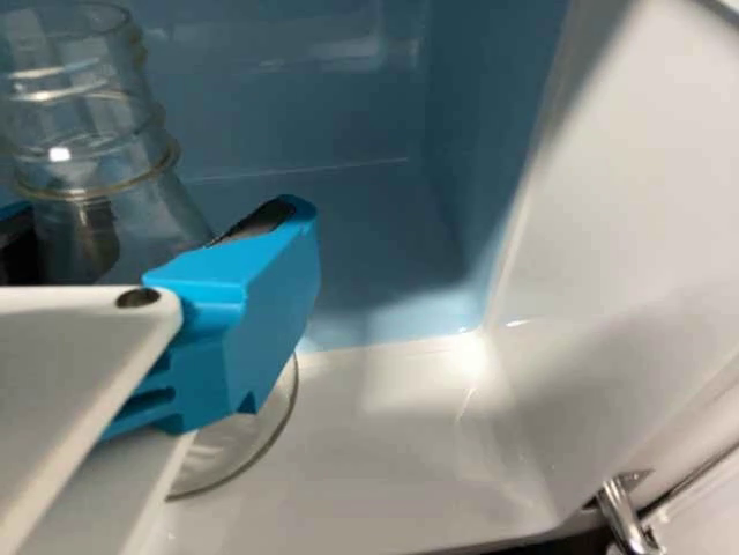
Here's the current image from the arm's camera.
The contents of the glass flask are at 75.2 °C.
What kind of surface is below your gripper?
A smooth, glossy white surface
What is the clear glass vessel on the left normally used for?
It is normally used for holding and mixing liquids in a laboratory.
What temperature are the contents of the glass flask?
75.2 °C
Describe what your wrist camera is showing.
A white gripper with a bright blue fingertip reaches in from the left, next to a clear glass flask with a ridged neck. They are in front of a glossy white surface with a pale blue recess behind it. A shiny metal fitting is visible at the bottom right.
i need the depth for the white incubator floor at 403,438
19.6 centimetres.
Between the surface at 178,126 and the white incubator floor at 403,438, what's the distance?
20.3 centimetres.
